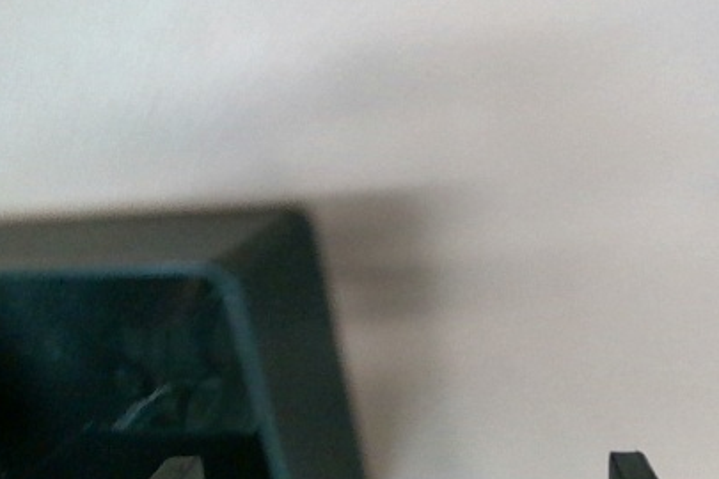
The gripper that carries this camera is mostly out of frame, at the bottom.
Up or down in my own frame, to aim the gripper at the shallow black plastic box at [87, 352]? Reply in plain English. In the gripper's frame, pointing straight at the shallow black plastic box at [87, 352] requires the gripper to move down.
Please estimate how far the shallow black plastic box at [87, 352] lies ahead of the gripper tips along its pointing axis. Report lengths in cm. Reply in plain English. The shallow black plastic box at [87, 352] lies ahead of the gripper tips, along the gripper axis, by 26.4 cm.
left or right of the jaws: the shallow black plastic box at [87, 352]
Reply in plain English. The side of the gripper that the shallow black plastic box at [87, 352] is on is the left.
